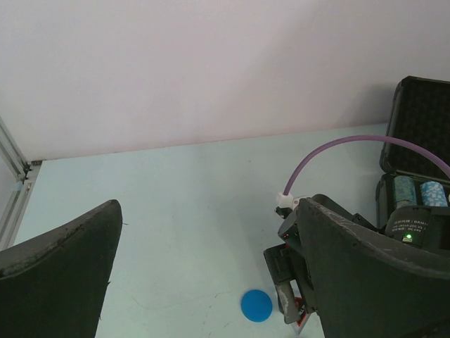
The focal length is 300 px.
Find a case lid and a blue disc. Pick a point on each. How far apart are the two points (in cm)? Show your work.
Case lid: pixel (449, 116), depth ~ 60.4 cm
Blue disc: pixel (256, 303), depth ~ 48.6 cm
Difference across the image ~ 52.0 cm
Depth difference = 60.4 - 48.6 = 11.8 cm
Straight-line distance = sqrt(difference across the image**2 + depth difference**2) = sqrt(52.0**2 + 11.8**2) = 53.3 cm
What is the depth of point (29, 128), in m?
0.686
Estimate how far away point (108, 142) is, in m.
0.743
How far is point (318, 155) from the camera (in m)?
0.733
